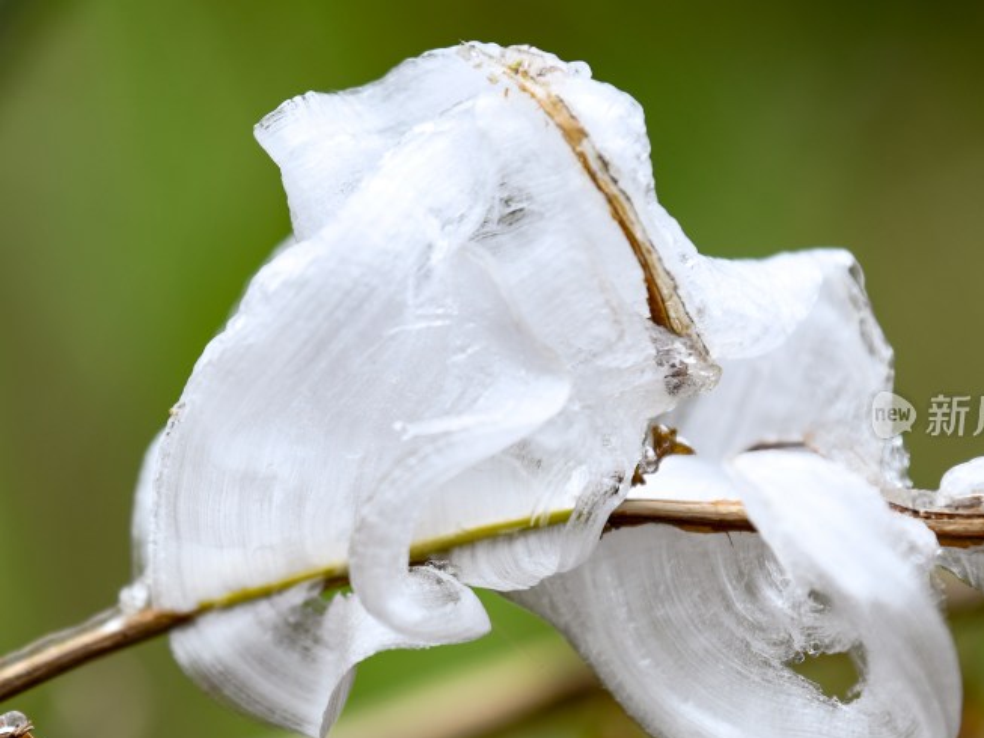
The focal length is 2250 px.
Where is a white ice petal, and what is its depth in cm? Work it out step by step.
Position in the image: (409, 372)
Opposite edges: (240, 704), (571, 71)
Apparent size = √((571 - 240)² + (704 - 71)²) = 714 px
True size ≈ 7.0 cm
Distance from the camera = focal length × true size / apparent size = 2250 × 7.0 / 714 = 22.1 cm
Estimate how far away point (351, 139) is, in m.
0.228
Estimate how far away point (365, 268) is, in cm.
21.3
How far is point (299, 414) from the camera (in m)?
0.221
